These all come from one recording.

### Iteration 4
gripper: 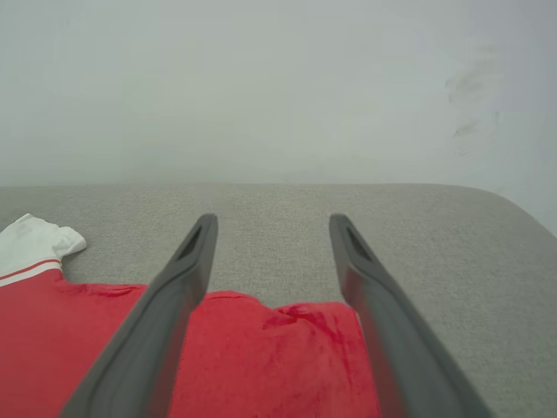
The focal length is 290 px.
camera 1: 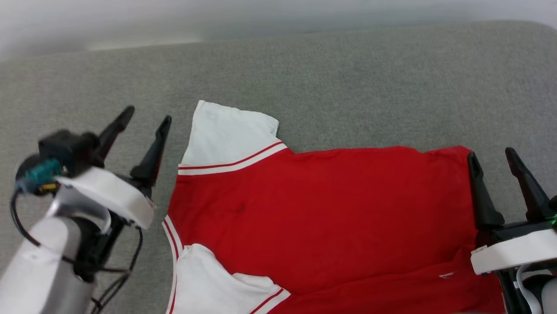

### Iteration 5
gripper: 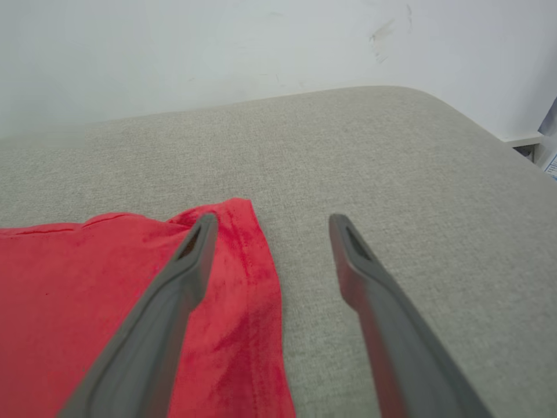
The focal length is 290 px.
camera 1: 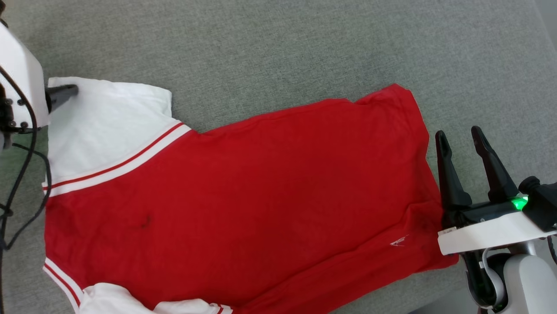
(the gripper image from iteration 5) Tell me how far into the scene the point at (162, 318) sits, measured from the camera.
68 millimetres or so.
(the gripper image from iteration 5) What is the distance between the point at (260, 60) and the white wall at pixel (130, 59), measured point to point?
Estimated: 229 millimetres.
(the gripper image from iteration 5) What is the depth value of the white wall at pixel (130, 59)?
484 millimetres, roughly.
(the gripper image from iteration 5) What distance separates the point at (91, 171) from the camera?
I'd estimate 256 millimetres.
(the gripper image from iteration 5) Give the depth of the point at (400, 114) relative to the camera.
322 millimetres.
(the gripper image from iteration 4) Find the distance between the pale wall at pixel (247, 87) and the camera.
The pale wall at pixel (247, 87) sits about 542 millimetres away.
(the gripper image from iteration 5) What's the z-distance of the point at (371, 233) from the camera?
It's roughly 194 millimetres from the lens.
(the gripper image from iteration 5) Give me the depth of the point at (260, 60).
Somewhere near 526 millimetres.
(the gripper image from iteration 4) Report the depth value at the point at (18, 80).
553 millimetres.
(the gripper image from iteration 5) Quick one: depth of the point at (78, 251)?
Depth: 184 millimetres.
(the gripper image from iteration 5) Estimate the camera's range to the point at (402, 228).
I'd say 197 millimetres.
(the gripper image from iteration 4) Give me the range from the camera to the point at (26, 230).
Around 340 millimetres.
